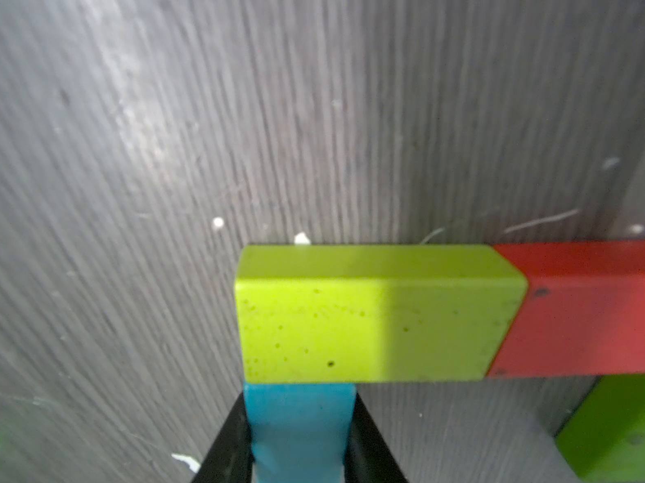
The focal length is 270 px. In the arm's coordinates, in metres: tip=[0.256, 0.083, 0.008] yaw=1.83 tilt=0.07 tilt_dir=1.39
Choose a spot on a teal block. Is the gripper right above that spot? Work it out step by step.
Teal block: pixel (300, 442)
Where the gripper would land: (303, 404)
Gap right in the image ~ -0.002 m
Gap up in the image ~ 0.006 m (as if seen from straight overhead; perspective puts the point's pixel below the landing spot)
Image right, in the arm's axes = (cos(yaw), sin(yaw)) = (cos(1.83), sin(1.83)) = (-0.256, 0.967)
Image up, in the arm's axes = (-sin(yaw), cos(yaw)) = (-0.967, -0.256)
Move = gap right * image right + gap up * image up = -0.002 * (-0.256, 0.967) + 0.006 * (-0.967, -0.256) = (-0.005, -0.003) m
New position = tip + move = (0.256, 0.083) + (-0.005, -0.003) = (0.251, 0.080) m
Length of the move = sqrt((-0.005)**2 + (-0.003)**2) = 0.006 m
Lined up (within 0.02 m)? 0.006 < 0.02, so yes
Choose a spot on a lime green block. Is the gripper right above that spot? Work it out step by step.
Lime green block: pixel (370, 314)
Where the gripper would land: (303, 404)
Gap right in the image ~ 0.013 m
Gap up in the image ~ 0.051 m
Image right, in the arm's axes = (cos(yaw), sin(yaw)) = (cos(1.83), sin(1.83)) = (-0.256, 0.967)
Image up, in the arm's axes = (-sin(yaw), cos(yaw)) = (-0.967, -0.256)
Move = gap right * image right + gap up * image up = 0.013 * (-0.256, 0.967) + 0.051 * (-0.967, -0.256) = (-0.053, 0.000) m
New position = tip + move = (0.256, 0.083) + (-0.053, 0.000) = (0.203, 0.083) m
Length of the move = sqrt((-0.053)**2 + 0.000**2) = 0.053 m
Lined up (within 0.02 m)? 0.053 >= 0.02, so no
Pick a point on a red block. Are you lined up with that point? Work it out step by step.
Red block: pixel (604, 305)
Where the gripper would land: (303, 404)
Gap right in the image ~ 0.062 m
Gap up in the image ~ 0.053 m
Image right, in the arm's axes = (cos(yaw), sin(yaw)) = (cos(1.83), sin(1.83)) = (-0.256, 0.967)
Image up, in the arm's axes = (-sin(yaw), cos(yaw)) = (-0.967, -0.256)
Move = gap right * image right + gap up * image up = 0.062 * (-0.256, 0.967) + 0.053 * (-0.967, -0.256) = (-0.067, 0.046) m
New position = tip + move = (0.256, 0.083) + (-0.067, 0.046) = (0.189, 0.129) m
Length of the move = sqrt((-0.067)**2 + 0.046**2) = 0.081 m
Lined up (within 0.02 m)? 0.081 >= 0.02, so no
